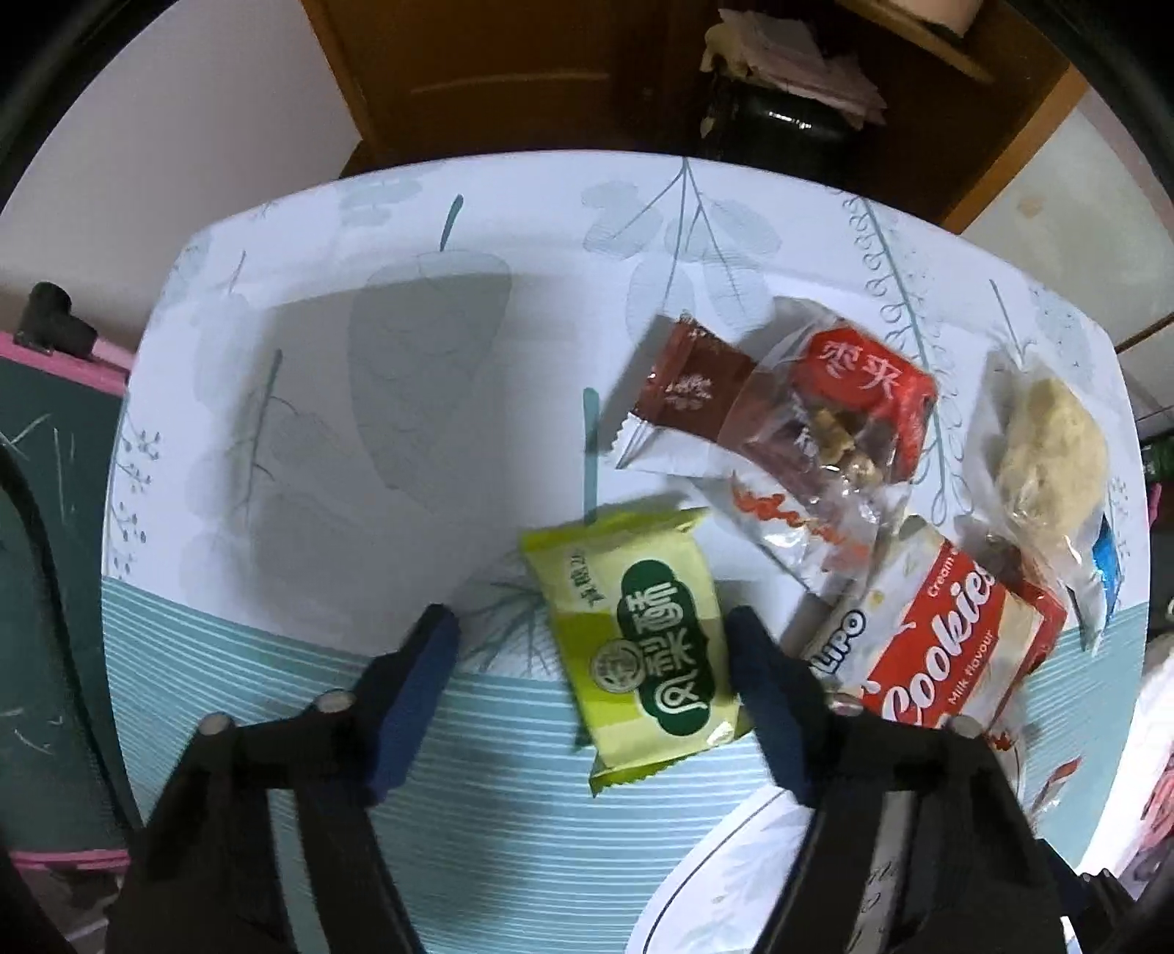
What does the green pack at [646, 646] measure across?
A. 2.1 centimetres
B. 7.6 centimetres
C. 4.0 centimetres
C.
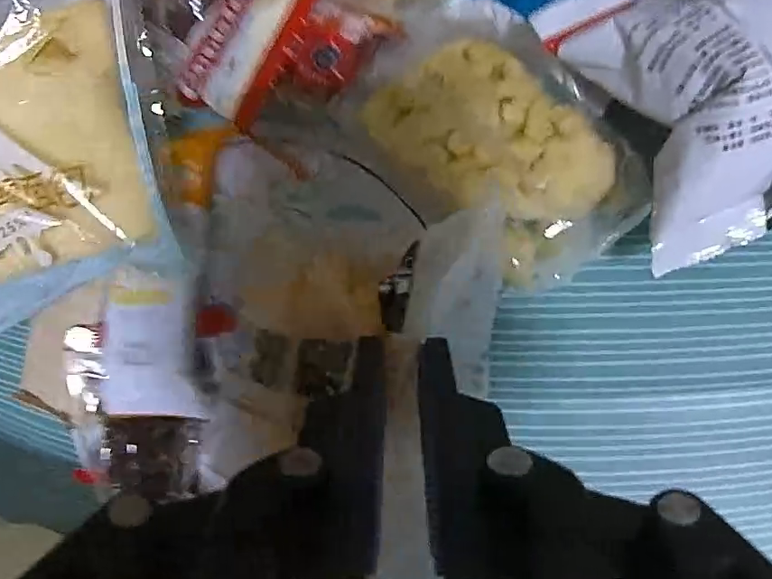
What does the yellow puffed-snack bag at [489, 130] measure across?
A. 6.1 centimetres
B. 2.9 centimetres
A.
